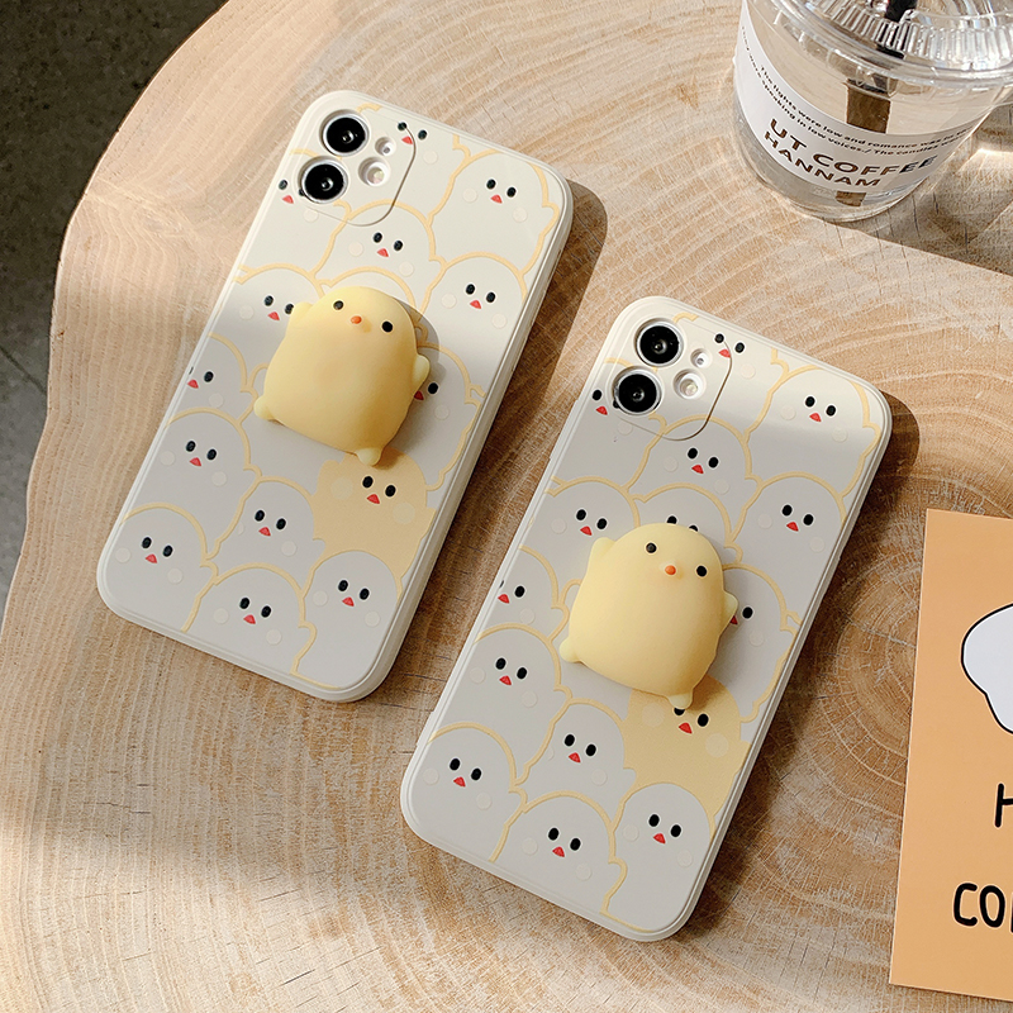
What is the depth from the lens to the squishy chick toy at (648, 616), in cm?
24.6
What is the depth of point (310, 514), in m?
0.262
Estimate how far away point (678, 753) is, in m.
0.254
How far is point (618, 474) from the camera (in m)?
0.254
